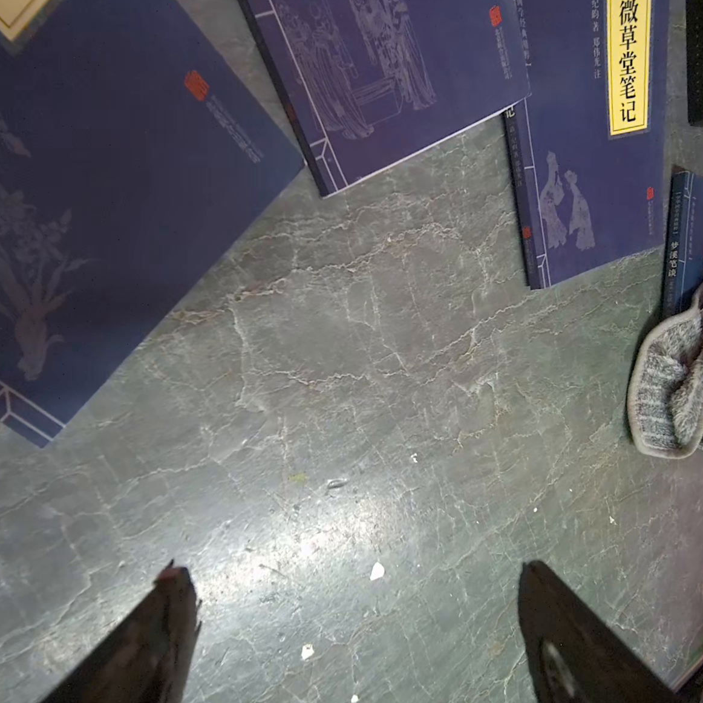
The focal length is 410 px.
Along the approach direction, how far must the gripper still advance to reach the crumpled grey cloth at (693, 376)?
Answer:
21.5 centimeters
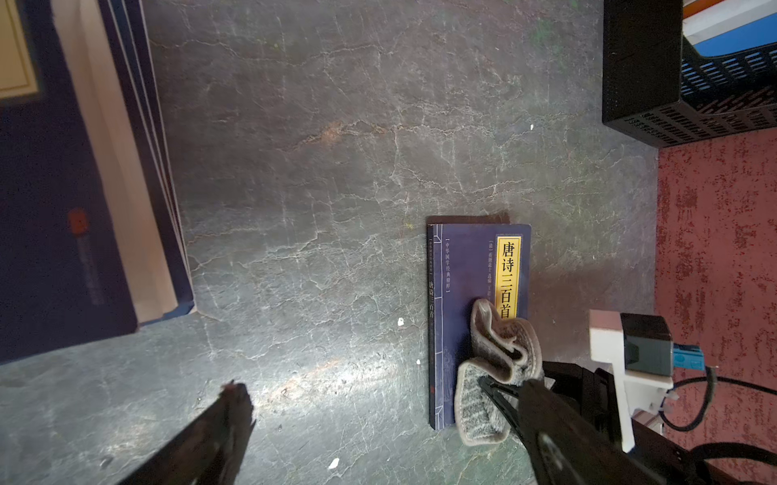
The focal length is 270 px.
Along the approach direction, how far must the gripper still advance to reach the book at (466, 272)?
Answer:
17.0 centimeters
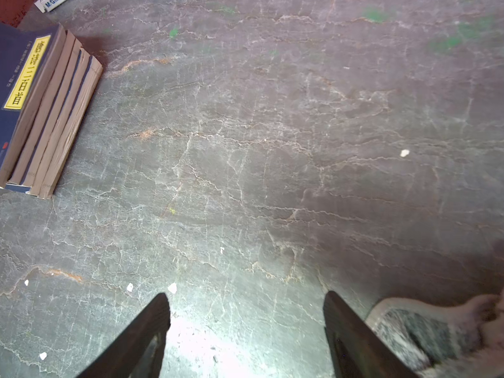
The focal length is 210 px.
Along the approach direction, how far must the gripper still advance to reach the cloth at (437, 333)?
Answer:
2.3 centimeters
